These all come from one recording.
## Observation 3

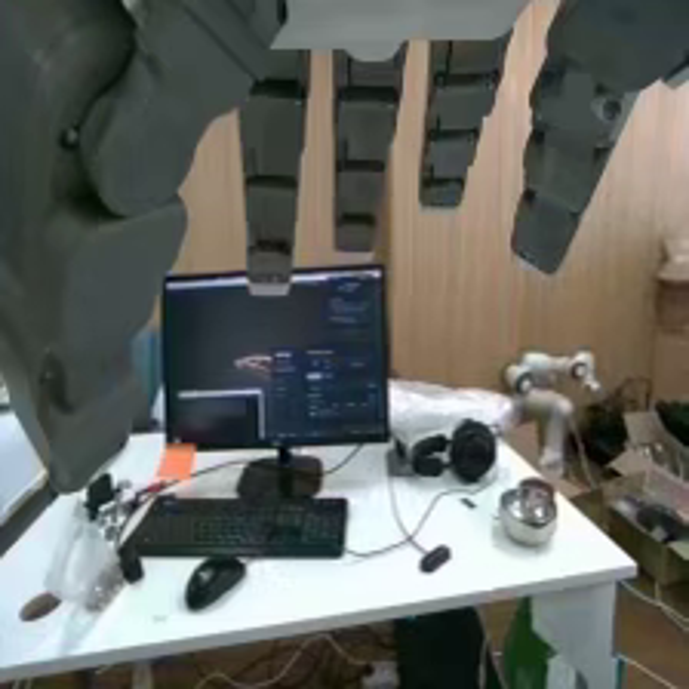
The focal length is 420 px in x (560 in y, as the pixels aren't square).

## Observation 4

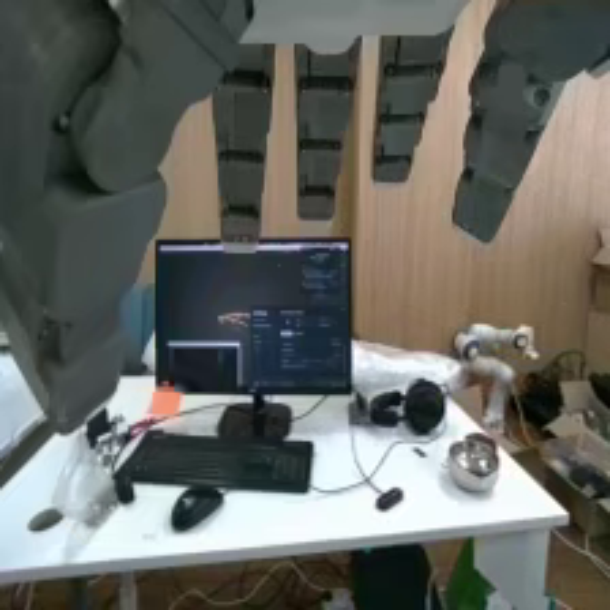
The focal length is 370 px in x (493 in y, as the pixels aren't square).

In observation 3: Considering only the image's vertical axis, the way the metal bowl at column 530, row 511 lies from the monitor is down.
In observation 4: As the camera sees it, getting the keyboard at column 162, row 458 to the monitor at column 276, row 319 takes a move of 0.26 m right, 0.25 m up and 0.14 m forward.
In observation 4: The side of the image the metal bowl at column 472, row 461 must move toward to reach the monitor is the left.
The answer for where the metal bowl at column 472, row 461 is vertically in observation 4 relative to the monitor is down.
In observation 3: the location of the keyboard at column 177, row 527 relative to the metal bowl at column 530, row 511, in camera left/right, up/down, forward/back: 0.72 m left, 0.04 m down and 0.04 m forward
